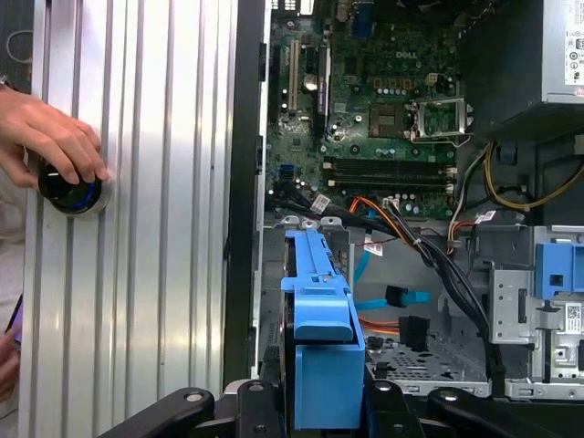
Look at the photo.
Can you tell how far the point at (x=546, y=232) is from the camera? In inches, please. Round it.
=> Roughly 12 in
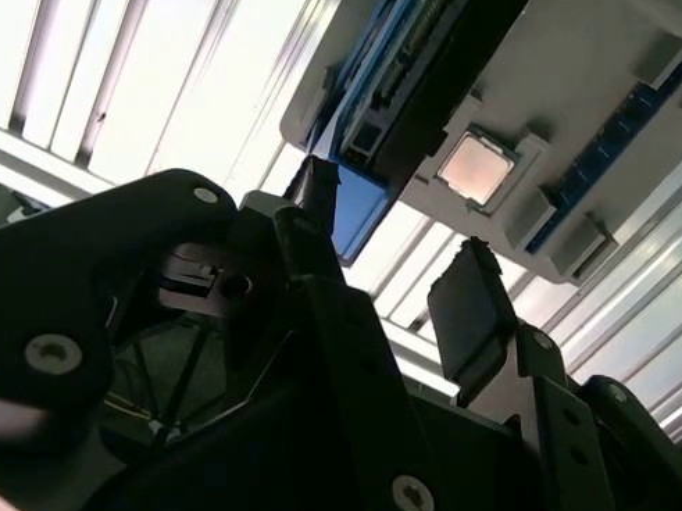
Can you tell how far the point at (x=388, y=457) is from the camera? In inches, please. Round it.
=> Roughly 3 in
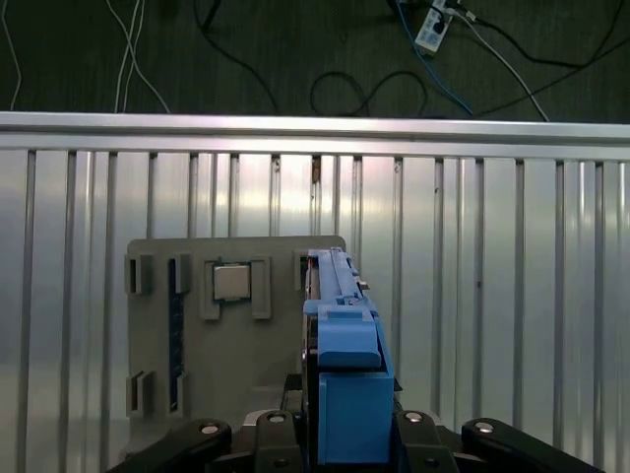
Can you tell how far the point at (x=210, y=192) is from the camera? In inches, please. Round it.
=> Roughly 15 in
